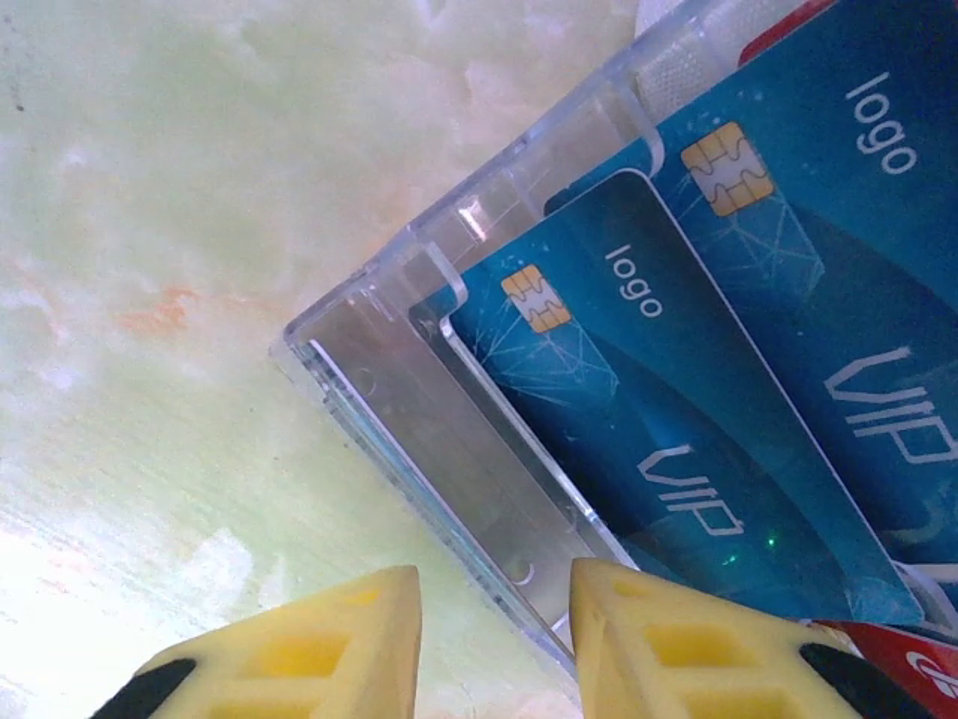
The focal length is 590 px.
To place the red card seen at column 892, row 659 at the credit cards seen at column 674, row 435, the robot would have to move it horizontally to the left in the image.
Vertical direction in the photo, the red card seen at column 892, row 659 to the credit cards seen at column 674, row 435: up.
